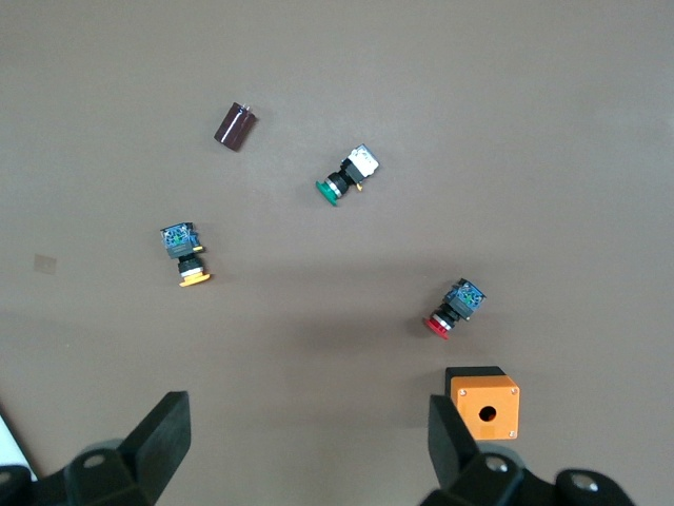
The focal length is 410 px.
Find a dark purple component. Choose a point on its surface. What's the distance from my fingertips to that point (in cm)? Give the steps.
Where the fingertips would meet: pixel (312, 403), depth ~ 16.4 cm
Dark purple component: pixel (237, 123), depth ~ 49.4 cm
Ahead = object depth - fingertip depth = 49.4 - 16.4 = 33.0 cm
Right of the fingertips ~ -11.3 cm
Down from the fingertips ~ -21.9 cm
Distance = sqrt(ahead**2 + right**2 + down**2) = sqrt(33.0**2 + (-11.3)**2 + (-21.9)**2) = 41.2 cm
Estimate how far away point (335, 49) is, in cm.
50.2
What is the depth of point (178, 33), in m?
0.50
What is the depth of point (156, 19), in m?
0.50
